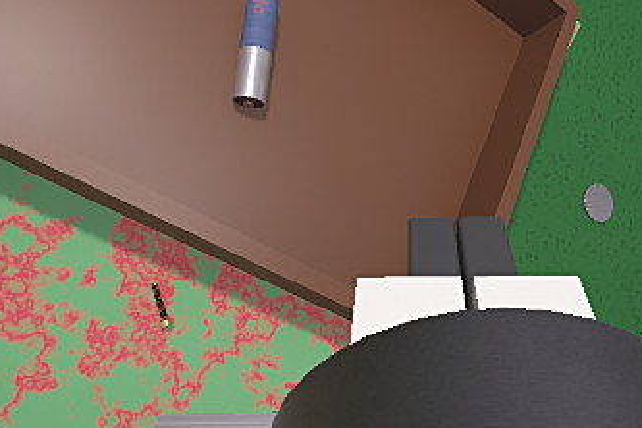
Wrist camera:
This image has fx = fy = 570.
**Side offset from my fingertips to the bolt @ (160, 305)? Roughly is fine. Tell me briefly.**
Maybe 11 cm to the left.

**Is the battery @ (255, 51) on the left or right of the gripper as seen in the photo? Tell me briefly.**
Left, no doubt.

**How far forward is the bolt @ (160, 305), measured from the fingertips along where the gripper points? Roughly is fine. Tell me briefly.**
4 cm forward.

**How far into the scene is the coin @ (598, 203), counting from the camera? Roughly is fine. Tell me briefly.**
It's 35 cm away.

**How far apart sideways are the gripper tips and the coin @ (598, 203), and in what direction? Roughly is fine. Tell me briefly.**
11 cm to the right, roughly.

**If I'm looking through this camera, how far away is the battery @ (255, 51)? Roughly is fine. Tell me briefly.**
Estimated at 25 cm.

